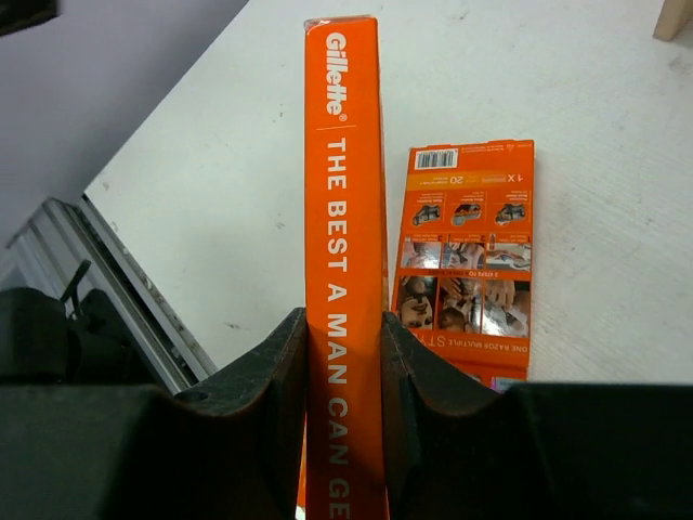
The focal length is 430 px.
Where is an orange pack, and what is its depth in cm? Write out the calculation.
Pixel: (462, 284)
Edge pixels: (397, 262), (531, 266)
Size in the image = √((531 - 397)² + (266 - 262)²) = 134 px
True size ≈ 9.6 cm
Distance from the camera = focal length · true size / size in the image = 430 · 9.6 / 134 = 30.8 cm
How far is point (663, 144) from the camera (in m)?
0.314
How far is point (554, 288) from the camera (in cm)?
30.9
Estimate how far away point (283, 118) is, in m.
0.466
